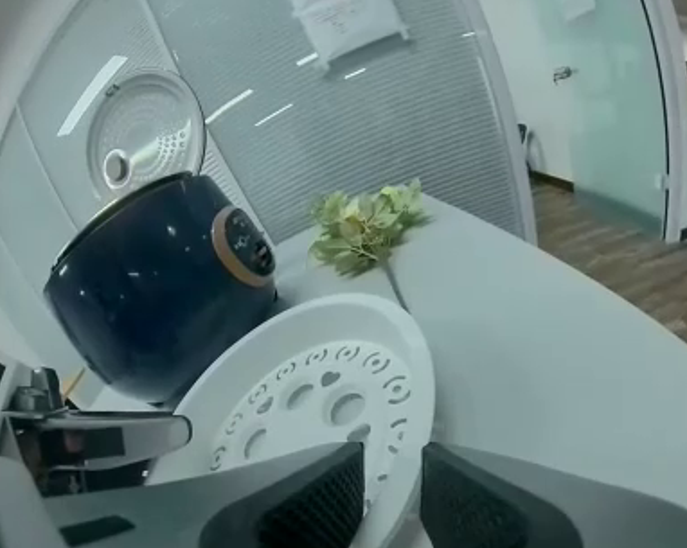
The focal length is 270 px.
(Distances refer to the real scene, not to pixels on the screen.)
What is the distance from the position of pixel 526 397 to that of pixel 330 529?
0.123 m

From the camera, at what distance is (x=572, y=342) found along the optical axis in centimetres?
13.1

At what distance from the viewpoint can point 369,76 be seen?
90.9 cm

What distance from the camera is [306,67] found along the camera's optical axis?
917mm

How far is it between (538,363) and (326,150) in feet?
3.550

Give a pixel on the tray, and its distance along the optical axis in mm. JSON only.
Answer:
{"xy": [315, 392], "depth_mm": 180}

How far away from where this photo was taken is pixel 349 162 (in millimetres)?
1063

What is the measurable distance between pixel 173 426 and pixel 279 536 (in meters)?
0.147

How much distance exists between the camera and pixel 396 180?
1071 mm

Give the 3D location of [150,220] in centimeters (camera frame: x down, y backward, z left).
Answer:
(-5.6, -24.7, 19.0)

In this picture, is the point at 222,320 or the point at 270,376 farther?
the point at 222,320

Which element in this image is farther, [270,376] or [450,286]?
[450,286]

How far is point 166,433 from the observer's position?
15.1 centimetres

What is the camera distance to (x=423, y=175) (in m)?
1.047

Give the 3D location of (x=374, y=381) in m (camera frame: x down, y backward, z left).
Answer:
(0.065, -0.154, -0.018)

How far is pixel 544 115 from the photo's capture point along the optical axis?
1.763 m

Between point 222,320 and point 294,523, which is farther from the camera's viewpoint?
point 222,320

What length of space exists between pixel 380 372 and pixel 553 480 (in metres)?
0.112
